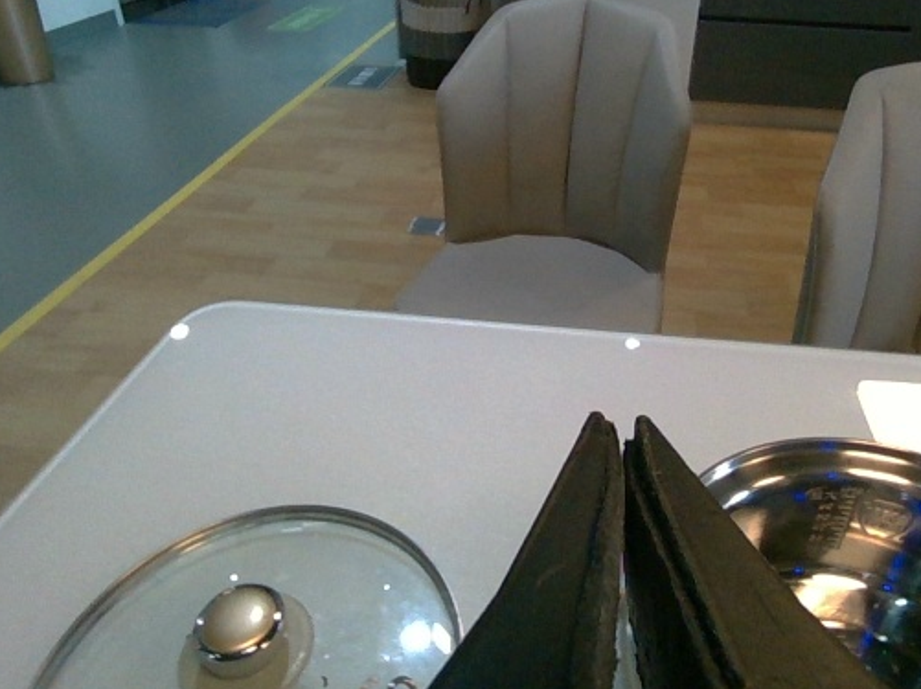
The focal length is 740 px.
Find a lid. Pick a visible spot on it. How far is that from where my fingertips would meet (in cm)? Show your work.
Where the fingertips would meet: at (616, 440), depth ≈ 10.2 cm
Lid: at (285, 609), depth ≈ 41.0 cm
Ahead = object depth - fingertip depth = 41.0 - 10.2 = 30.8 cm
Right of the fingertips ≈ -15.8 cm
Down from the fingertips ≈ 16.1 cm
Straight-line distance = √(ahead² + right² + down²) = √(30.8² + (-15.8)² + 16.1²) = 38.2 cm
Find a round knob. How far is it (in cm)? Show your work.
Position in the image: (236, 627)
Opposite edges: (238, 587), (238, 677)
Size in the image = 677 - 587 = 90 px
Real size ≈ 4.5 cm
Distance = focal length · real size / size in the image = 740 · 4.5 / 90 = 37.0 cm
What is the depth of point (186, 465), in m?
0.575
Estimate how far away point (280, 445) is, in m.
0.598
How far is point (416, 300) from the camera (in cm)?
134.0
